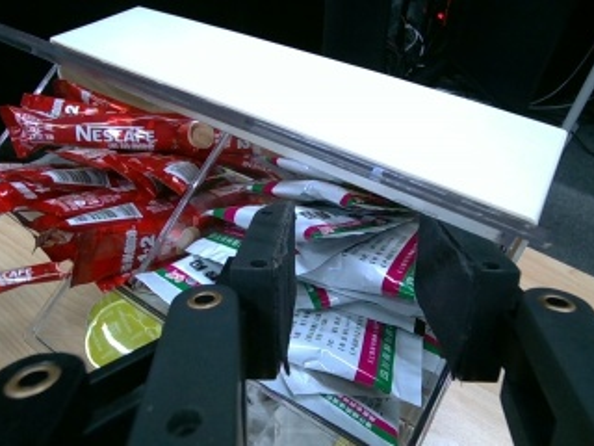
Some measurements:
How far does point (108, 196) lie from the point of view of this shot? about 19.9 centimetres
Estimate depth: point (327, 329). about 16.2 centimetres
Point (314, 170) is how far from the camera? about 18.9 centimetres
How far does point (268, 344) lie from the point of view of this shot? about 7.9 centimetres
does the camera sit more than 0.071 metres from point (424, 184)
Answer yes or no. yes
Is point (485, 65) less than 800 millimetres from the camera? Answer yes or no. no
